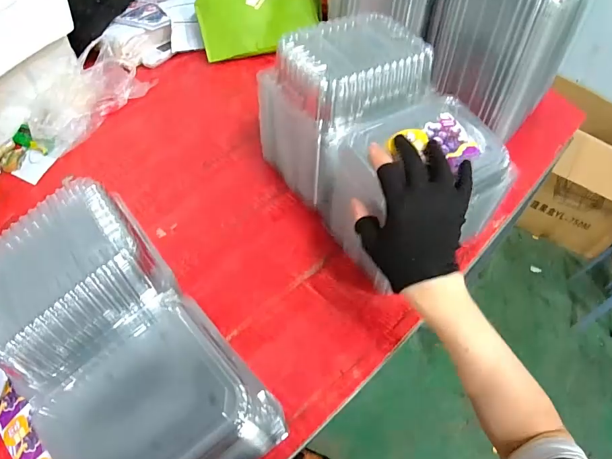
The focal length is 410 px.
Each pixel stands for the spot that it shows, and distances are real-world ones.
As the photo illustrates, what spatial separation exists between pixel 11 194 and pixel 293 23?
0.681 meters

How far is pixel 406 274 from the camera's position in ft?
1.294

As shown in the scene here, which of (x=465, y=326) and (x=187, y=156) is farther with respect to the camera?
(x=187, y=156)

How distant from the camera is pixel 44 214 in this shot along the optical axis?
1.142 feet

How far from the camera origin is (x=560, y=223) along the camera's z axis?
170.7cm

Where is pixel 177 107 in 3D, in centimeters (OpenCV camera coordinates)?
(-25.9, -25.2, 78.4)

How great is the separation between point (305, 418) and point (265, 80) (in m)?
0.440

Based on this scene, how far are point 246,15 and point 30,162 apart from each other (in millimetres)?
551

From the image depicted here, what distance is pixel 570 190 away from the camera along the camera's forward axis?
1.511 m

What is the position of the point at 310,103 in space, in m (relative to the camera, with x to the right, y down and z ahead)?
(0.004, -0.151, 0.476)

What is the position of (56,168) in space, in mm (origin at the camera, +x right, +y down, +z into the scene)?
(-493, -136, 704)

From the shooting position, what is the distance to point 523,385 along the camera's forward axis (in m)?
0.352

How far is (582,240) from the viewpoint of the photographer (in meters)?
1.720

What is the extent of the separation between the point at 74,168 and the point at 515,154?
84.0 centimetres

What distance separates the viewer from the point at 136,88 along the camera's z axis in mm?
797

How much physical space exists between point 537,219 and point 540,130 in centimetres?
119.4

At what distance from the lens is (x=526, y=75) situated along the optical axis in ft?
1.967

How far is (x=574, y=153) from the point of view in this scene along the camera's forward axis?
1371mm

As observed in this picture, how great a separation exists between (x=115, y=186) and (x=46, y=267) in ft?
1.243
